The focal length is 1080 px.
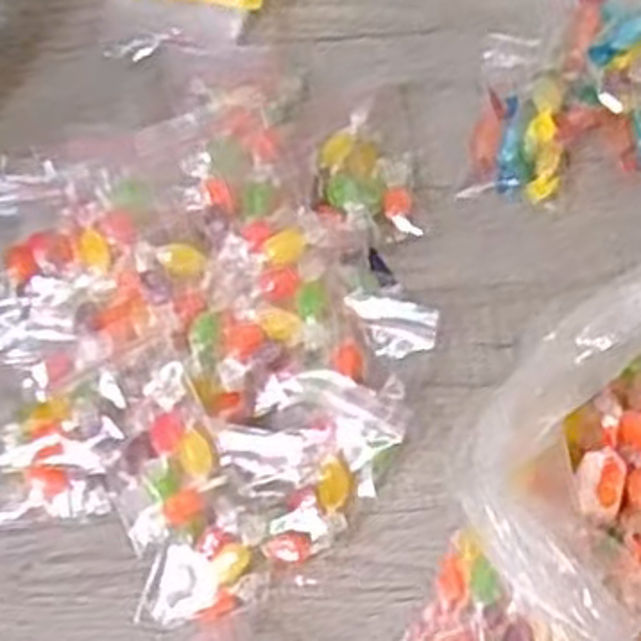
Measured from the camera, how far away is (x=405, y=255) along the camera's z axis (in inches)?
21.86

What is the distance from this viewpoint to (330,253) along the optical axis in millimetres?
532

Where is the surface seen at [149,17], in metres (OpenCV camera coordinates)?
(-0.092, -0.165, 0.647)

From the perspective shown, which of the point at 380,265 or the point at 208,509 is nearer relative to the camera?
the point at 208,509

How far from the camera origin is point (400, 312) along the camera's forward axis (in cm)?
52.3

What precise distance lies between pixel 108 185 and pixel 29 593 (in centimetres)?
19.8

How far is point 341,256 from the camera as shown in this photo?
536 millimetres

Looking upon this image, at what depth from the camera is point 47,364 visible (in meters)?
0.525

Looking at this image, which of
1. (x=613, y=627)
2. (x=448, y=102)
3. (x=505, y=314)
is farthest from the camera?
(x=448, y=102)

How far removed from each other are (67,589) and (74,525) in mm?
30

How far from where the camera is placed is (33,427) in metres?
0.512

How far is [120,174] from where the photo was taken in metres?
0.556

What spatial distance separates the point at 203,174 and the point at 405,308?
11.6 cm

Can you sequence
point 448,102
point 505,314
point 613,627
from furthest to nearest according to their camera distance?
point 448,102 → point 505,314 → point 613,627

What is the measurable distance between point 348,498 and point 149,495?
8.9 cm

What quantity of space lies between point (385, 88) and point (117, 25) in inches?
6.30

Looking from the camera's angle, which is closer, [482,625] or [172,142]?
[482,625]

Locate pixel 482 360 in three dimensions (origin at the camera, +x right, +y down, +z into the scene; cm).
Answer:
(8.0, 2.0, 52.9)

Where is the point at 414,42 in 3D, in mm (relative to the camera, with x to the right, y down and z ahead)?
(54, -153, 628)

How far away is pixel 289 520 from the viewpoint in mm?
491

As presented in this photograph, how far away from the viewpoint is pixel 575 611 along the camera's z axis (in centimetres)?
34.0

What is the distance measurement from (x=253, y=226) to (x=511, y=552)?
0.746ft

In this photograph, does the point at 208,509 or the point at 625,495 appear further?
the point at 208,509
